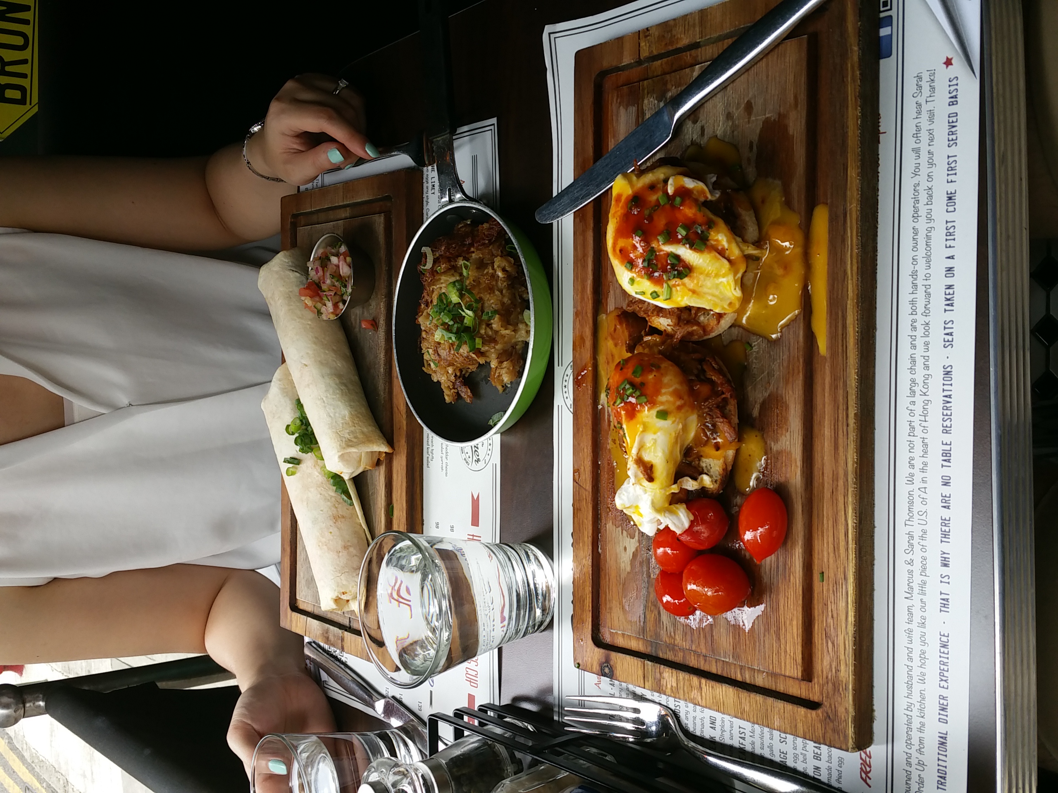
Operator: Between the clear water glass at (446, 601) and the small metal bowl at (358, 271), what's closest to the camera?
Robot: The clear water glass.
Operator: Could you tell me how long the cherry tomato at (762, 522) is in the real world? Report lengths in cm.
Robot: 3 centimetres.
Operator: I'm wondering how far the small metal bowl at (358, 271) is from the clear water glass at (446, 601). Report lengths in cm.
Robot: 21 centimetres.
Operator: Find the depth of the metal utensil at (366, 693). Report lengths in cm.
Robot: 54 centimetres.
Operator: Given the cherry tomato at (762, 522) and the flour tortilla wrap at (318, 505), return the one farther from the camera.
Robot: The flour tortilla wrap.
